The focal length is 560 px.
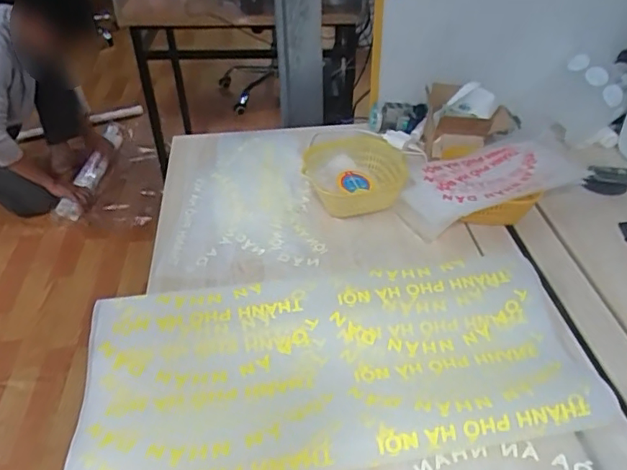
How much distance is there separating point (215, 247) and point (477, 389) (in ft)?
1.534

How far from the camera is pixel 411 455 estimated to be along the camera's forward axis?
0.593 metres

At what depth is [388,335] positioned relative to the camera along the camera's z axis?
71.8cm

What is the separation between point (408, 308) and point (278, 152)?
1.577 feet

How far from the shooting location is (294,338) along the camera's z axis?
2.341 ft

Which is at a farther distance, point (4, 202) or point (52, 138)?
point (52, 138)

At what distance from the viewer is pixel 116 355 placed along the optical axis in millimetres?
690

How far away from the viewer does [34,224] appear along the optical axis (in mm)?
2317

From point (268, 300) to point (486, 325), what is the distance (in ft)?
0.969

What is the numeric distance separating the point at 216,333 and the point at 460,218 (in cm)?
44.5

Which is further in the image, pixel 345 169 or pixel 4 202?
pixel 4 202

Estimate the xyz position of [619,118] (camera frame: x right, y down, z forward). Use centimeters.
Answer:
(68.3, -26.0, 122.5)

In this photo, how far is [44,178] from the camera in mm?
2288

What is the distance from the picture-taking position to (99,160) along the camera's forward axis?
8.354ft

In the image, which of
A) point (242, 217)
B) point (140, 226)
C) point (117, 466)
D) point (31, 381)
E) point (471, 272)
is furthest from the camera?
point (140, 226)

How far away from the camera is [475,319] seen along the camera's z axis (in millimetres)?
749

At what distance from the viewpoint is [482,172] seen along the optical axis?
3.246ft

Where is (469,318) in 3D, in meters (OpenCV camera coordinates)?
(0.213, 0.114, 0.750)

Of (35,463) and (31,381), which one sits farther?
(31,381)

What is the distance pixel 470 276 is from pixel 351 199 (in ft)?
0.877

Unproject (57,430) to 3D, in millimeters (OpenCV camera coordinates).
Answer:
(-699, 537, 1539)

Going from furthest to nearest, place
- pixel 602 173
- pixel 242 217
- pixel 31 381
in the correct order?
1. pixel 31 381
2. pixel 602 173
3. pixel 242 217

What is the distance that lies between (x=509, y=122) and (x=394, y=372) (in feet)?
2.421
